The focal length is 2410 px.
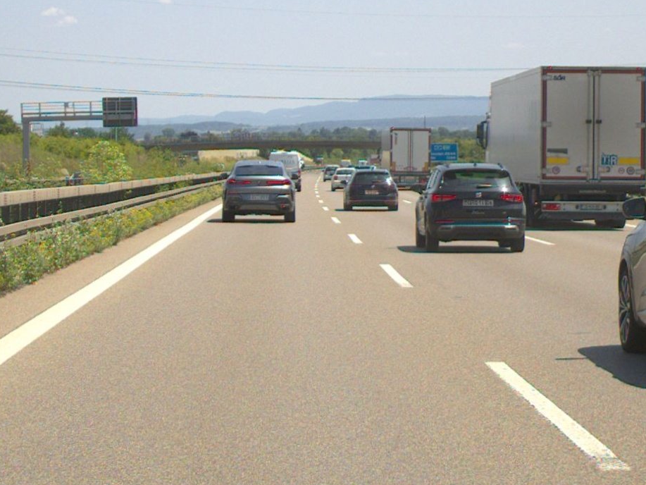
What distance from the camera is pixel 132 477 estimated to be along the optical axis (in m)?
11.9

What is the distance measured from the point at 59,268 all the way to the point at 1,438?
1722 centimetres

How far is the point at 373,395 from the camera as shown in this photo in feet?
52.6

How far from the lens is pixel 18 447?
42.4 ft

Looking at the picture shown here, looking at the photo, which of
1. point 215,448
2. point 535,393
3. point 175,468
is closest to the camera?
point 175,468

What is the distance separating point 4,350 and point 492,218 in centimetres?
2253

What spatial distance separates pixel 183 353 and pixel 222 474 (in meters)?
7.57

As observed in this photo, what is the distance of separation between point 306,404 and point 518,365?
3.48m

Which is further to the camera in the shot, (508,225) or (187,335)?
(508,225)

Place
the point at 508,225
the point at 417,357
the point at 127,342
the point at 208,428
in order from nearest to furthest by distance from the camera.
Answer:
the point at 208,428
the point at 417,357
the point at 127,342
the point at 508,225

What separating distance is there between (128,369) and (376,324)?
554 centimetres

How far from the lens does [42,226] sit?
106ft

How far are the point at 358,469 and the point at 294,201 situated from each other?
51091 millimetres

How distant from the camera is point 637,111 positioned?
57.6 metres

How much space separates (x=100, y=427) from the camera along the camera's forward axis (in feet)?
45.8

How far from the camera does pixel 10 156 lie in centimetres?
4307

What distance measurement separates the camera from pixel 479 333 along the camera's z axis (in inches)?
864

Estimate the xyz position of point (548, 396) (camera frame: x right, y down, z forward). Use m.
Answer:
(1.49, 1.01, 16.07)

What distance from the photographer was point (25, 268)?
28397mm

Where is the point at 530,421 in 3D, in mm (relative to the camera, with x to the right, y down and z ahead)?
(1238, 1064, 14449)

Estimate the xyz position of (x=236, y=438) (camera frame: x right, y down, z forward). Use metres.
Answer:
(-0.48, 1.09, 13.51)

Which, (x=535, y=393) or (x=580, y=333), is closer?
(x=535, y=393)

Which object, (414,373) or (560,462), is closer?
(560,462)
